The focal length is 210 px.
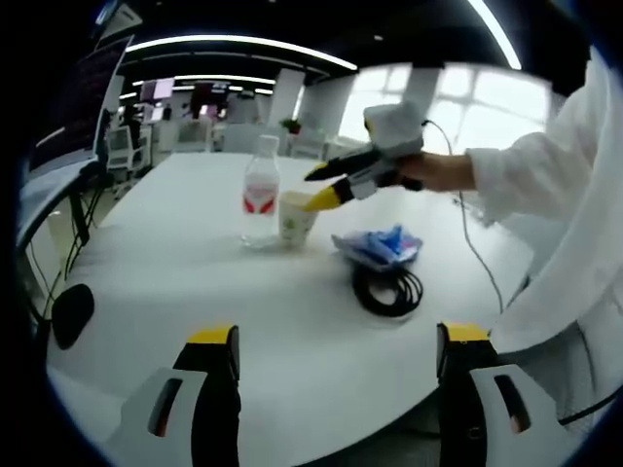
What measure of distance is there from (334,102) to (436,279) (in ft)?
17.273

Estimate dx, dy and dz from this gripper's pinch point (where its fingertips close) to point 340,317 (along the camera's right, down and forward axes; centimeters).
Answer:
(1.4, 4.9, 12.6)

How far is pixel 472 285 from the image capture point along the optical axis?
39.6 centimetres

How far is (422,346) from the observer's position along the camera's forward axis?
0.756 ft

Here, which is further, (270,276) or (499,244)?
(499,244)

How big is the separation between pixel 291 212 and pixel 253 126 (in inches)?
49.57

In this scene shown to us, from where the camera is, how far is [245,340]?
0.615 ft

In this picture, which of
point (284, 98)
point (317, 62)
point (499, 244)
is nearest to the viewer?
point (499, 244)

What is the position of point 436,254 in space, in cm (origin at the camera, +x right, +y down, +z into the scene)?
(27.4, 3.9, 48.8)

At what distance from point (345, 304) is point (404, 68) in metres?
4.078

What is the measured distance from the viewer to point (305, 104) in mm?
5162

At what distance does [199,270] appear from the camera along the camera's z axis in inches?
9.72

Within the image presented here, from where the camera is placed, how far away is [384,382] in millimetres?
178

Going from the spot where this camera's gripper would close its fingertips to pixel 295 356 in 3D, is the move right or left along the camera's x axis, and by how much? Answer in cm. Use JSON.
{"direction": "left", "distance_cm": 3.4}

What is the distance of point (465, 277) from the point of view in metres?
0.419

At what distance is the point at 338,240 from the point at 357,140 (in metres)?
3.983

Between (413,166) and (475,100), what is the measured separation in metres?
2.874

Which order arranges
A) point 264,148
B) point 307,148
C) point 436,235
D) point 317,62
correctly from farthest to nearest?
point 317,62 → point 307,148 → point 436,235 → point 264,148

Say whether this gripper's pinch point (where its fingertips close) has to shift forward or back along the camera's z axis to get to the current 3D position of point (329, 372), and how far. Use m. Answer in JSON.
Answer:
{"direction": "forward", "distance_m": 0.057}

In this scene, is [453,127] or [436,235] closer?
[436,235]

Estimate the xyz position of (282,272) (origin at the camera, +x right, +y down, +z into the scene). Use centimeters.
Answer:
(-7.1, 4.9, 29.6)

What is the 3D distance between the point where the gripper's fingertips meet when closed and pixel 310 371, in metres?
0.100

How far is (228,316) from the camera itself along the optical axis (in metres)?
0.205

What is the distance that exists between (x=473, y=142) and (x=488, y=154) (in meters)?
2.582

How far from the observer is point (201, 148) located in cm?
190.1

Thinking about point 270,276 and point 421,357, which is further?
point 270,276

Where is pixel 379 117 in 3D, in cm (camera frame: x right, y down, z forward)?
(5.8, -14.7, 21.3)
